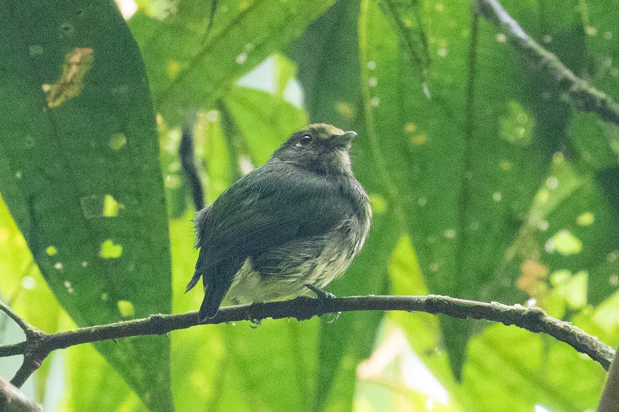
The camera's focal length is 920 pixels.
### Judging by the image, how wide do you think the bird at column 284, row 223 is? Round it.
I'd say 0.05 m.

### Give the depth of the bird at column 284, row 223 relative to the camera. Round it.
Looks like 0.33 m.

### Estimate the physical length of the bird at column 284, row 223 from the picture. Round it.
Roughly 0.08 m.

